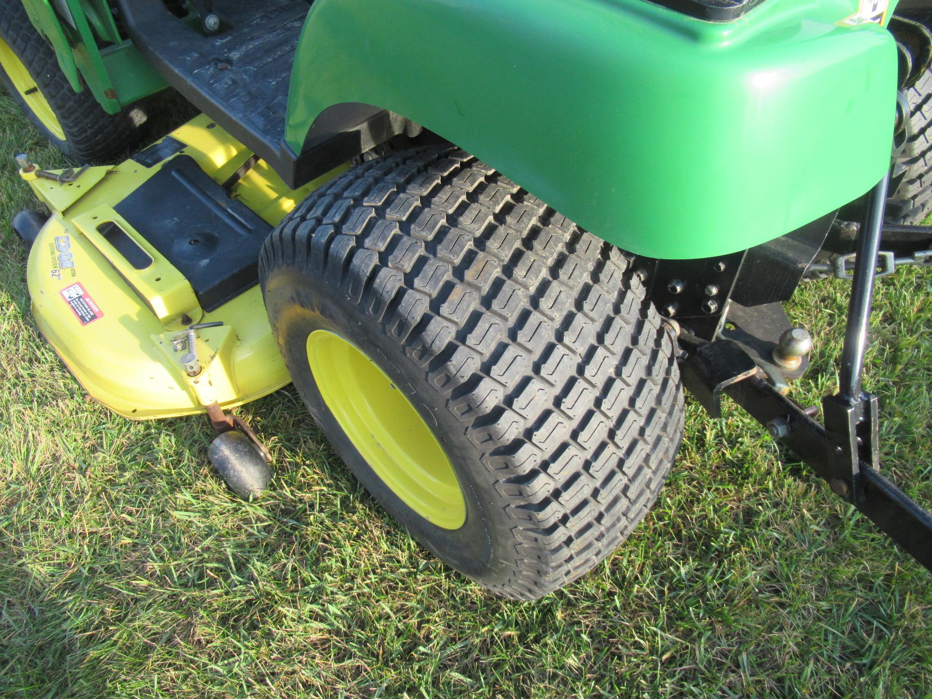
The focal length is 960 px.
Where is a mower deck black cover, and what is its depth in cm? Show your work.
Location: (198, 229)
Endpoints: (149, 179), (254, 285)
Apparent size = √((254 - 149)² + (285 - 179)²) = 149 px
Actual size ≈ 29.1 cm
Depth = focal length · actual size / apparent size = 960 · 29.1 / 149 = 187.5 cm
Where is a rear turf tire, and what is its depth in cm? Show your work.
Location: (487, 356)
Endpoints: (337, 177), (628, 531)
Apparent size = √((628 - 337)² + (531 - 177)²) = 458 px
Actual size ≈ 62.3 cm
Depth = focal length · actual size / apparent size = 960 · 62.3 / 458 = 130.6 cm
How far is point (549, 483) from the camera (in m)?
1.28
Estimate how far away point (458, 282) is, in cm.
125.4
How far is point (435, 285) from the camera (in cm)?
125.6
